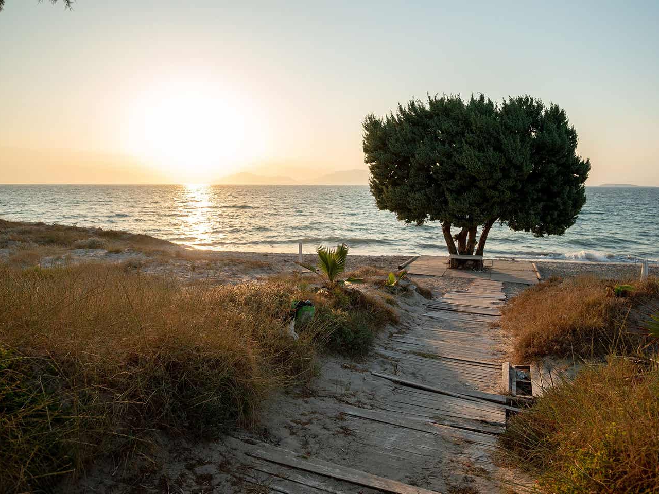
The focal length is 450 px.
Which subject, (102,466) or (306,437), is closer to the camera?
(102,466)

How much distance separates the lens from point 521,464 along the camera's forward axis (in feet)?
13.8

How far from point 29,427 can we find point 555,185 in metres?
16.4

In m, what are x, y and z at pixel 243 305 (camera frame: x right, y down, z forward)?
(-1.42, 0.97, 7.46)

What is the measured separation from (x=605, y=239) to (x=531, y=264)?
23.9m

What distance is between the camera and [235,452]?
4.29m

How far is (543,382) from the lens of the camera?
6.81 m

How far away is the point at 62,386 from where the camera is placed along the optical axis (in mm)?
3734

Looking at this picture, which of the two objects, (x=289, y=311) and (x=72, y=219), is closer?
(x=289, y=311)

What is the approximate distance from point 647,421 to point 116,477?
12.8 ft

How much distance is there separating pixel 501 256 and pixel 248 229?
24947 mm

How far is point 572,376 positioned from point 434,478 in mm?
3621

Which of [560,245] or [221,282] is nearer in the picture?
[221,282]

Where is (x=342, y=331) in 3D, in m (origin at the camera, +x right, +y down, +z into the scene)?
(0.23, 1.50, 7.92)

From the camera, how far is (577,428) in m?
3.59

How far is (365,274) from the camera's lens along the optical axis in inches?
627

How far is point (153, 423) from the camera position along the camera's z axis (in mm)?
4077

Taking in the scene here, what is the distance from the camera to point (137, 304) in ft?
17.4

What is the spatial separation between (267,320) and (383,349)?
2.78m

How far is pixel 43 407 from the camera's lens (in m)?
3.40

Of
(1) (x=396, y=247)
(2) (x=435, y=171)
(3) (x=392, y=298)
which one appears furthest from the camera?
(1) (x=396, y=247)

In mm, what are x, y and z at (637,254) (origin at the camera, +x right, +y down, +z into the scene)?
(21808, 528, 31008)

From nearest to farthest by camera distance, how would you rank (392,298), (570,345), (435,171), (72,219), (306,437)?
(306,437), (570,345), (392,298), (435,171), (72,219)
